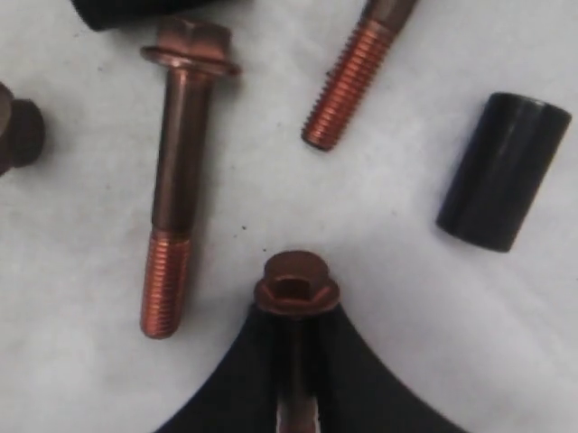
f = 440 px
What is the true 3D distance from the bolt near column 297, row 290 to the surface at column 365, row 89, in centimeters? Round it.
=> 5 cm
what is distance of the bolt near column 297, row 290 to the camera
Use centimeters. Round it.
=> 10 cm
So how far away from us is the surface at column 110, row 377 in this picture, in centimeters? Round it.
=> 11 cm
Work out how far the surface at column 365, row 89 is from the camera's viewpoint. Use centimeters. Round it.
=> 9 cm
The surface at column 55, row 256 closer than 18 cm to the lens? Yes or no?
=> yes
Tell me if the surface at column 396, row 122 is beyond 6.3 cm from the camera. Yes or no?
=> yes
